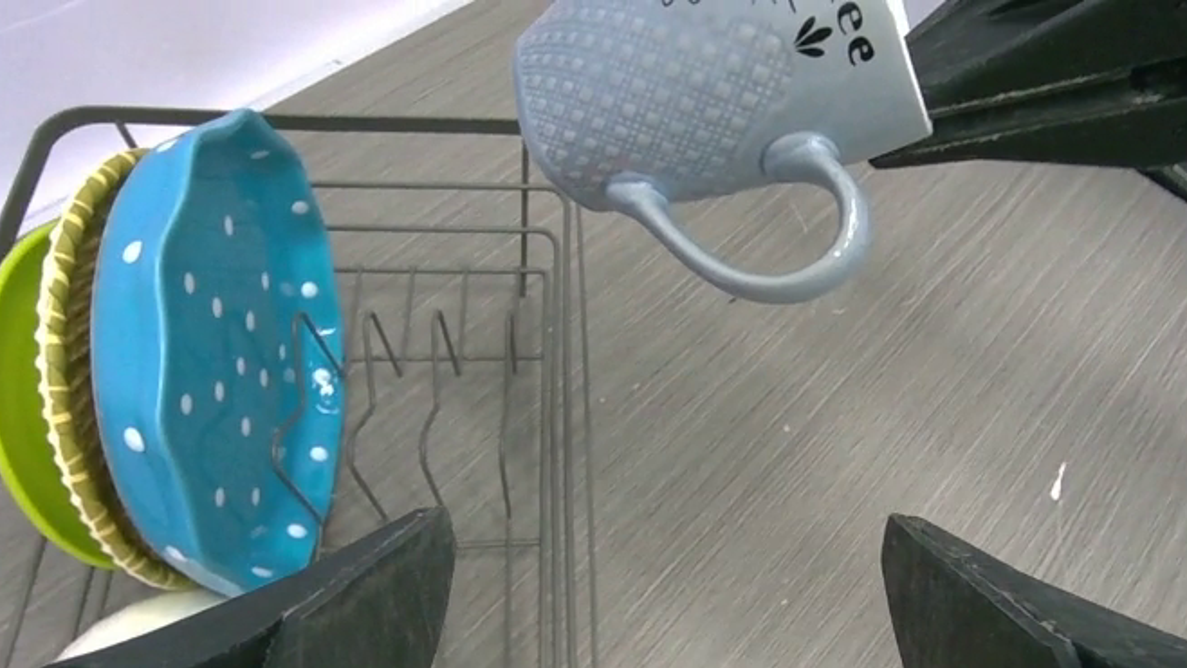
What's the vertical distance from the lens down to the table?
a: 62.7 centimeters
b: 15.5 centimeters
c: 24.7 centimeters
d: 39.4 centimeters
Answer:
d: 39.4 centimeters
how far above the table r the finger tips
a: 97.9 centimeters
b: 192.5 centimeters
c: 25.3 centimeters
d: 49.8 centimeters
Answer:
c: 25.3 centimeters
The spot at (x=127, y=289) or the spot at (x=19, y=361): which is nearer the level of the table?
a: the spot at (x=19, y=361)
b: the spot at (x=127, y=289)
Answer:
a: the spot at (x=19, y=361)
